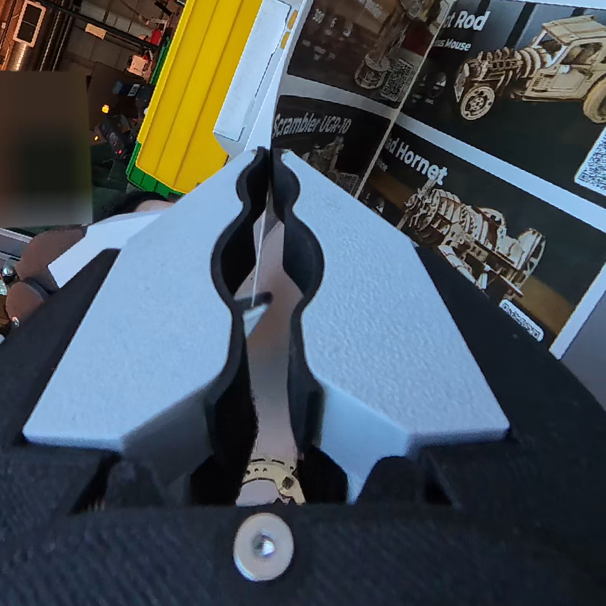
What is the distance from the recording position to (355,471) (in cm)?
8.1

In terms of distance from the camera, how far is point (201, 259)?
3.63 inches

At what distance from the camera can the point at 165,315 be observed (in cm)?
8.2

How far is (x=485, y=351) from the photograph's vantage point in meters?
0.080

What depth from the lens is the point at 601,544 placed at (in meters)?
0.063

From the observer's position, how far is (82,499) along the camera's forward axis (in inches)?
2.49

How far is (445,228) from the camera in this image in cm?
20.0

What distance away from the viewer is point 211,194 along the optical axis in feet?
0.352

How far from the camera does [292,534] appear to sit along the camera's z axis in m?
0.058
